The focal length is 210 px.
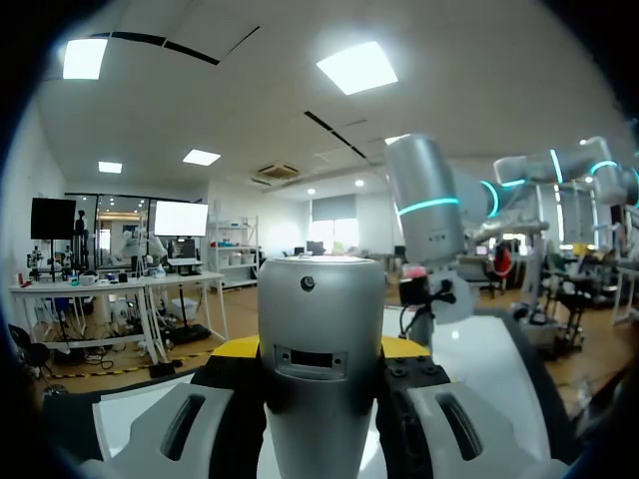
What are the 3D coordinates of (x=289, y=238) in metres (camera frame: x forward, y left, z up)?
(6.156, 1.036, 0.264)

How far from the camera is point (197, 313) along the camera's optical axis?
8.682 feet

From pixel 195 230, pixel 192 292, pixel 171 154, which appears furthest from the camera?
pixel 192 292

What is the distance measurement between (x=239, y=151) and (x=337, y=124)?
174.0 cm

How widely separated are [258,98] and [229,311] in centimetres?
298.5

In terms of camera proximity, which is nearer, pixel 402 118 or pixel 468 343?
pixel 468 343

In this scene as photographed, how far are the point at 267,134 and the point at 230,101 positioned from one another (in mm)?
932

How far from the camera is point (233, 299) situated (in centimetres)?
366.6

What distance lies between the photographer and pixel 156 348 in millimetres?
1411

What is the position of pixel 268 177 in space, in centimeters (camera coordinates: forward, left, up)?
(457.1, 129.5, 161.0)

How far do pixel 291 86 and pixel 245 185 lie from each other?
3.815 m

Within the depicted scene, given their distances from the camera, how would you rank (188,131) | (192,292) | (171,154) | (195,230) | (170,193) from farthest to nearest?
(170,193) → (192,292) → (171,154) → (188,131) → (195,230)

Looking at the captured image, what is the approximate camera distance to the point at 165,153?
102.04 inches

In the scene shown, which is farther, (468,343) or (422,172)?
(468,343)

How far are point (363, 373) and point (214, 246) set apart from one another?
482.2cm

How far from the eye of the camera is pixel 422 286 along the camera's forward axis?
0.275 metres

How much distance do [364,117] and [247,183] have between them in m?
3.623

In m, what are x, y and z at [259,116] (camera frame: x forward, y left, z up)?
(2.206, 0.821, 1.647)

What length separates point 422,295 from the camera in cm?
27.1

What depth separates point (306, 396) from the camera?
6.5 cm

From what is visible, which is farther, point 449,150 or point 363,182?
point 363,182

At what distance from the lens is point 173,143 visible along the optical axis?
2.362m

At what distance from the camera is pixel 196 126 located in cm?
211.7
